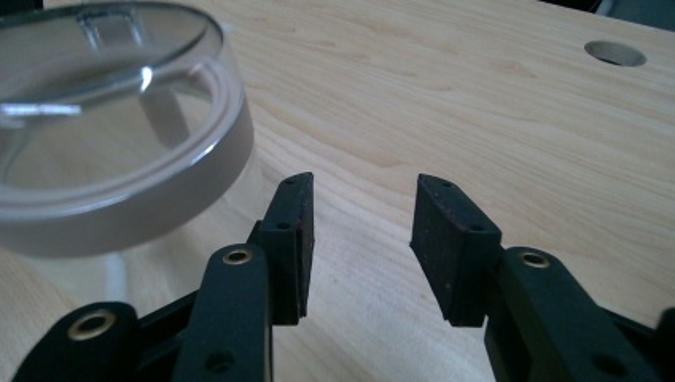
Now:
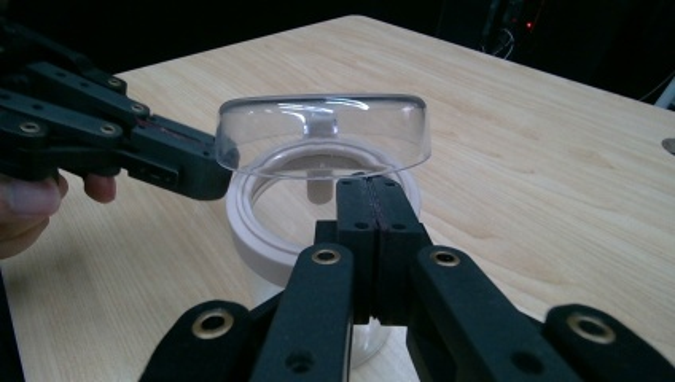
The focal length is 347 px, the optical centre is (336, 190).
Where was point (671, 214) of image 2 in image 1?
[590, 118]
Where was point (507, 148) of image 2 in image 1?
[423, 66]
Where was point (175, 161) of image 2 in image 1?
out of view
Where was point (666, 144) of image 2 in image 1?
[589, 47]
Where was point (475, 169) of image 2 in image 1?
[386, 92]
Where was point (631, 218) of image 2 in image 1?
[551, 127]
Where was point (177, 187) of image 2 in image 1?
moved
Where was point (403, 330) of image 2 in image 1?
hidden
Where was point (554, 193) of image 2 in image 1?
[472, 109]
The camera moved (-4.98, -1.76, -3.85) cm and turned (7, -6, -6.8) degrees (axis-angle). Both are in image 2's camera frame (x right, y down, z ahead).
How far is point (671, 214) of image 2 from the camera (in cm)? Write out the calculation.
Same point in image 1: (590, 118)
Lens distortion: small
With the camera's turn undone = (590, 118) rotated by (-7, 6, 6.8) degrees = (652, 192)
Disparity in y = 192 − 214 = -22 px
Pixels from centre = 192 − 190 = 2 px
Depth = (focal length × move down − pixels from centre × move ahead) ÷ disparity = (347 × (-1.76) − 2 × (-3.85)) ÷ (-22) = (-610.72 − (-7.7)) ÷ (-22) = -603.02 ÷ (-22) = 27.4 cm
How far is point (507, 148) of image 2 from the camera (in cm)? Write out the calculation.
Same point in image 1: (423, 66)
Lens distortion: small
With the camera's turn undone = (423, 66) rotated by (-7, 6, 6.8) degrees = (471, 122)
Disparity in x = 471 − 507 = -36 px
Pixels from centre = 471 − 336 = 135 px
Depth = (focal length × move right − pixels from centre × move ahead) ÷ disparity = (347 × (-4.98) − 135 × (-3.85)) ÷ (-36) = (-1728.06 − (-519.75)) ÷ (-36) = -1208.31 ÷ (-36) = 33.6 cm
